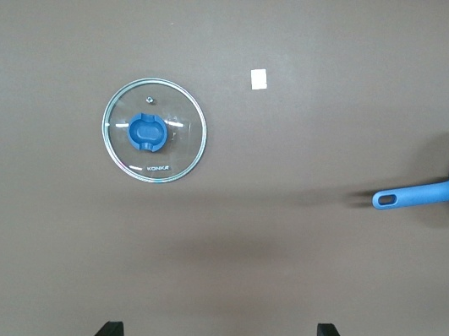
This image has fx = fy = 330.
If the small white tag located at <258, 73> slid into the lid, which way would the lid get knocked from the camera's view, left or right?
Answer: left
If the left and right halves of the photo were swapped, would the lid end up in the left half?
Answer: no
